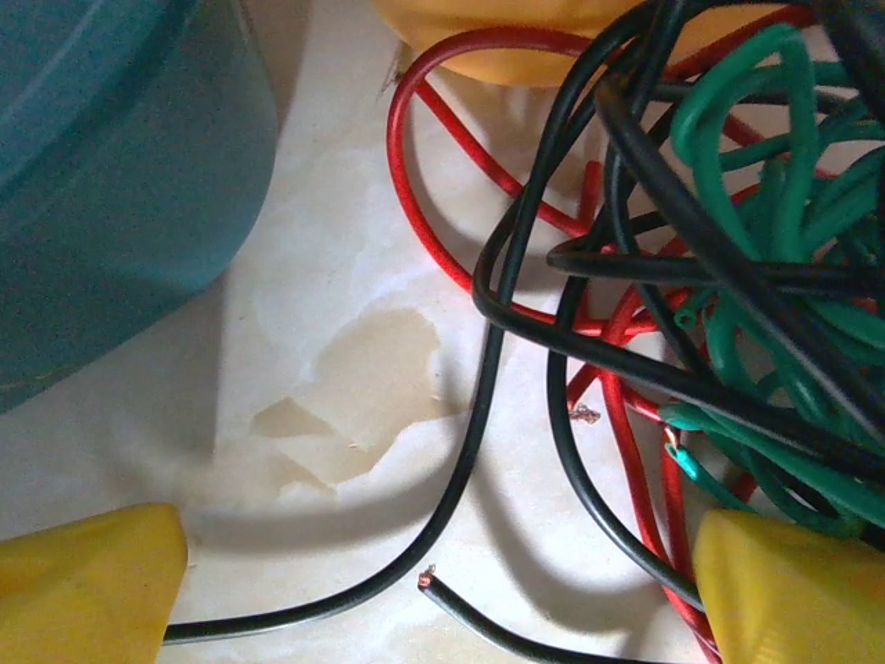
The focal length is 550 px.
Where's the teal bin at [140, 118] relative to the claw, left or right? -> Left
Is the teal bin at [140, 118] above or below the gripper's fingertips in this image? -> Above
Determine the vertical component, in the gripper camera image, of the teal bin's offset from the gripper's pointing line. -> Up 68mm
